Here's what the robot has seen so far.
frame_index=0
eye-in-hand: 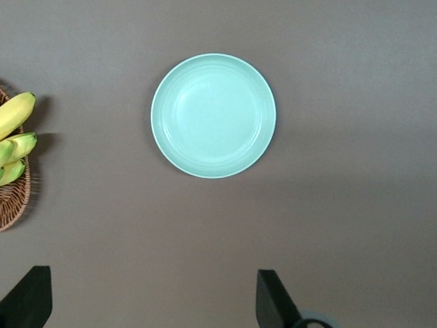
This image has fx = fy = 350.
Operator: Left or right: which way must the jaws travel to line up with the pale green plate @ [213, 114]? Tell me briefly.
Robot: From what I can see, right.
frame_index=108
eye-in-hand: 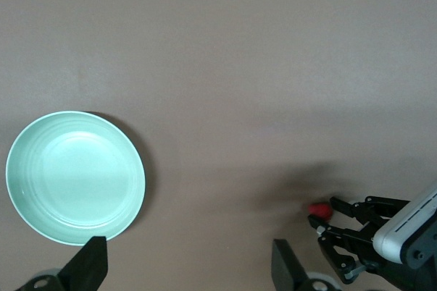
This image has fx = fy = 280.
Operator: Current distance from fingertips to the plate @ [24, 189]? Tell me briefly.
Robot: Around 359mm to the plate @ [24, 189].
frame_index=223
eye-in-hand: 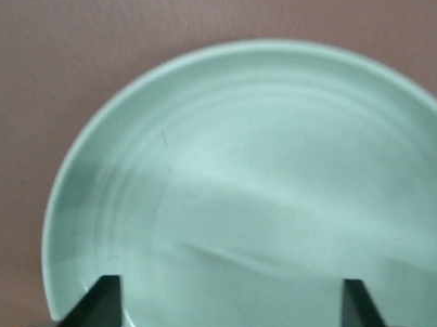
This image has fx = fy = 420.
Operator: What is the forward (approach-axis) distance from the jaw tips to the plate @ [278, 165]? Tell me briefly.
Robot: Approx. 30mm.
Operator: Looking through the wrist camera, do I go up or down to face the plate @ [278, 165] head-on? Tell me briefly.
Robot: It's up.
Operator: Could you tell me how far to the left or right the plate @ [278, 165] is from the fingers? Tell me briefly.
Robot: Should be 19mm right.
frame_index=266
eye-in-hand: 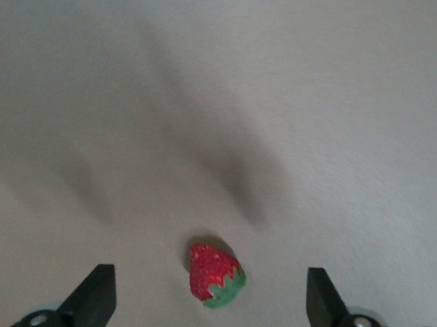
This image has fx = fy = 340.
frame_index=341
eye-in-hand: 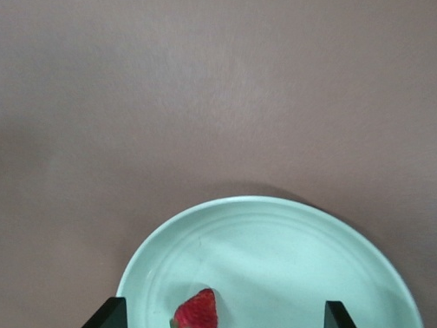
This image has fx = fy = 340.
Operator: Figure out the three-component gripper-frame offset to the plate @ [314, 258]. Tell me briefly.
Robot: To get to the plate @ [314, 258]: 54mm right, 15mm up and 56mm forward.
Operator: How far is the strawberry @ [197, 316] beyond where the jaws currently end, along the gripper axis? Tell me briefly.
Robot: Around 59mm to go.
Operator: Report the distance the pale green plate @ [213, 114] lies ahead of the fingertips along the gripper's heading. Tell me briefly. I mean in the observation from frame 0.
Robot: 425mm ahead.
